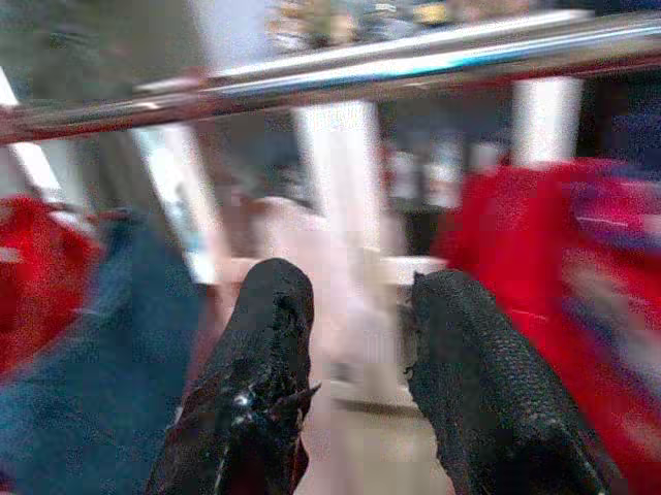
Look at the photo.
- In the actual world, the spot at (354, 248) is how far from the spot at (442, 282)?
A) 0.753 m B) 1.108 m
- A
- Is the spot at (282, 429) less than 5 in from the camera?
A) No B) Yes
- B
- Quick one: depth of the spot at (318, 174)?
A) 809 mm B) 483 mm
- A
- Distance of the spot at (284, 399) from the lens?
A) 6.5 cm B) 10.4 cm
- A
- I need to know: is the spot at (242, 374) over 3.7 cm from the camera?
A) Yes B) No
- A
